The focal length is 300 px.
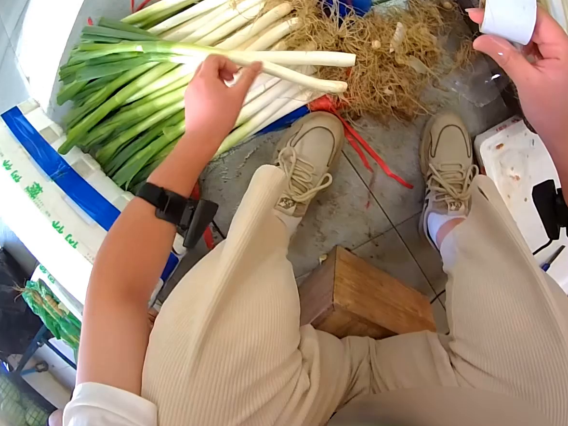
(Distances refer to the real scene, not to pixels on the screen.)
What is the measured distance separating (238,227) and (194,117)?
0.528 feet

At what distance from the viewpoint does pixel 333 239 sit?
0.658m

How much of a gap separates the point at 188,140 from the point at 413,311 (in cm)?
57.3

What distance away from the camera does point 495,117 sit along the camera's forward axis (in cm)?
46.0

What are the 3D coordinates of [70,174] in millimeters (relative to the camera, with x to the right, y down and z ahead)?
(-454, -76, 507)

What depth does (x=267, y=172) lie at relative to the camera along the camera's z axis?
371 millimetres

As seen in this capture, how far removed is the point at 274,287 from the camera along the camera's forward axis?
31.2 cm

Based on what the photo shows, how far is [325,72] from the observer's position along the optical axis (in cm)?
45.0

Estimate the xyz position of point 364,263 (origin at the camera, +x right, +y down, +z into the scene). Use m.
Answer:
(0.182, 0.116, 0.654)

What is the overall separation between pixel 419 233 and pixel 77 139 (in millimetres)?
754

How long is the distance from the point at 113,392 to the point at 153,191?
0.239 m

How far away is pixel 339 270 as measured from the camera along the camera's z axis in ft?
1.918

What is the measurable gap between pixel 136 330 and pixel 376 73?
1.616 ft

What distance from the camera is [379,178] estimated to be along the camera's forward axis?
0.568m

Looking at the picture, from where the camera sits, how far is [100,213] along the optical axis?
0.519 meters

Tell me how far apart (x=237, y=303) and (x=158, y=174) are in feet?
0.641

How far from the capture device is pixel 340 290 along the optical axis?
53.5 centimetres

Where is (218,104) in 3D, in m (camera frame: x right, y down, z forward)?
(-0.084, -0.137, 0.352)
